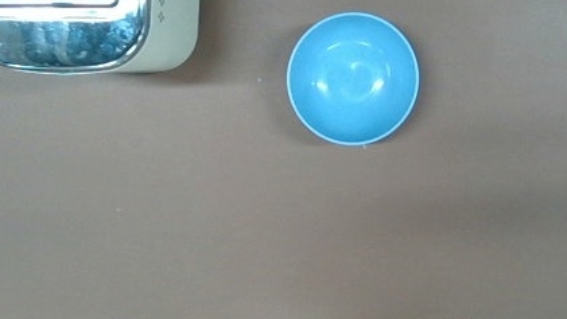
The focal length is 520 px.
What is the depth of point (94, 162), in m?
0.583
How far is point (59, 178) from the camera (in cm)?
58.6
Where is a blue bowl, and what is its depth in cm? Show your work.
Pixel: (354, 66)
Edge pixels: (352, 12), (352, 144)
Apparent size = 144 − 12 = 132 px
Physical size ≈ 13.5 cm
Depth = focal length × physical size ÷ apparent size = 520 × 13.5 ÷ 132 = 53.2 cm
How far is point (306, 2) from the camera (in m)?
0.558
